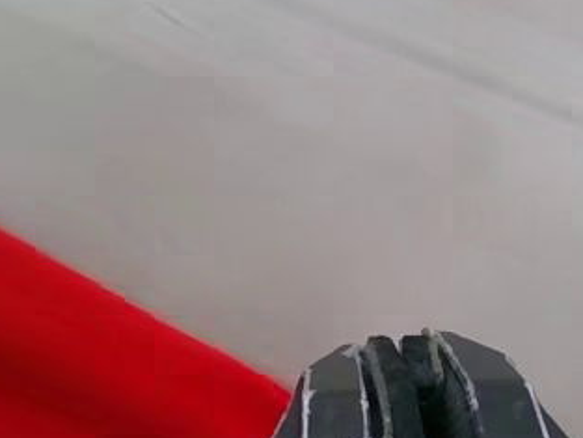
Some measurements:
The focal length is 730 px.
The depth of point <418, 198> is 0.157 m.
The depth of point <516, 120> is 0.172 m.
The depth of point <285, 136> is 0.165 m.
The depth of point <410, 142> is 0.166 m.
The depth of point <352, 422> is 0.069 m.
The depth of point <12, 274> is 0.135 m.
